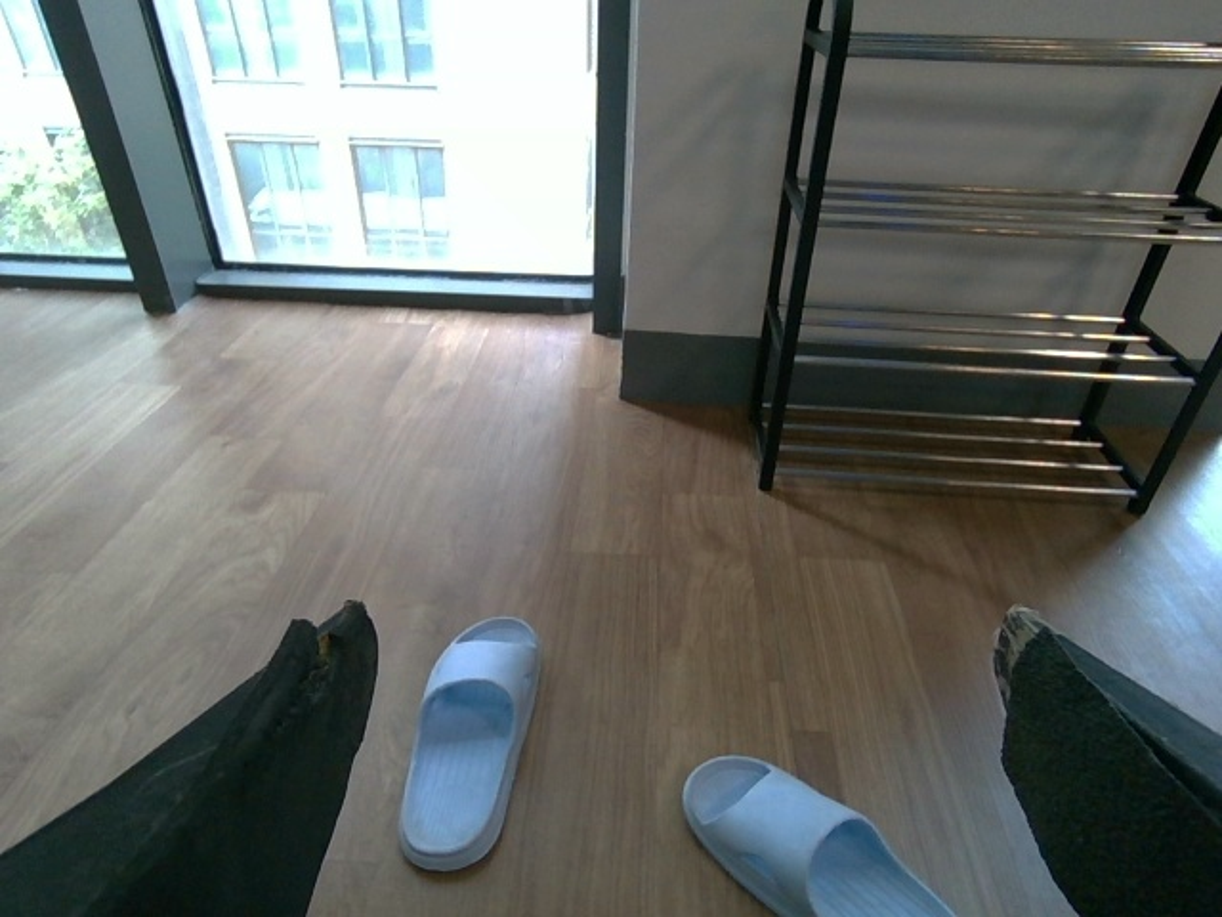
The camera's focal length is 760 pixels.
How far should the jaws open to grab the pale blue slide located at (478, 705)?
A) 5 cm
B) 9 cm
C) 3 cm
B) 9 cm
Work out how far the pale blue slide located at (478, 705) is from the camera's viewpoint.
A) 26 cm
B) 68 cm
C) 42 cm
B) 68 cm
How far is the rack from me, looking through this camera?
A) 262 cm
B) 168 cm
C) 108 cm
C) 108 cm
